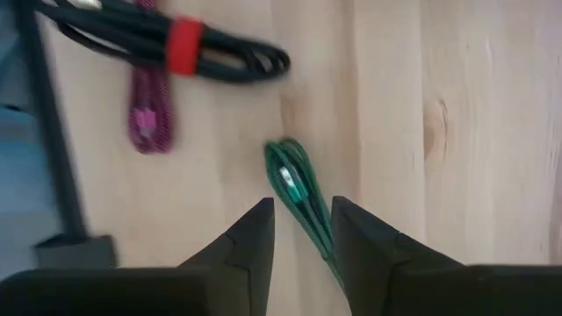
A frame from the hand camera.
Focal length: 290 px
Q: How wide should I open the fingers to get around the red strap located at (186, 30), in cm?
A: 1.6 cm.
